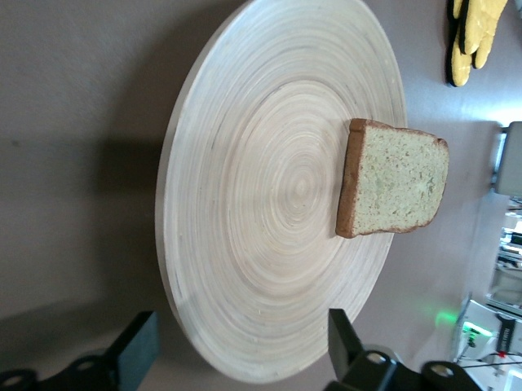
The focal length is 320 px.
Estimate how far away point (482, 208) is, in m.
1.029
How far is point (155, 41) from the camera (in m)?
0.172
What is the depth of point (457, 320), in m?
1.058
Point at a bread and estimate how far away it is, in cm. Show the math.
Pixel: (395, 166)
Edge pixels: (386, 231), (401, 129)
Size in pixels = sqrt((401 - 386)^2 + (231 - 129)^2) = 103 px
Real size: about 10.6 cm
Depth = focal length * real size / size in pixels = 320 * 10.6 / 103 = 32.9 cm
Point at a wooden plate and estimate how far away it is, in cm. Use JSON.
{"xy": [256, 266], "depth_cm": 24.4}
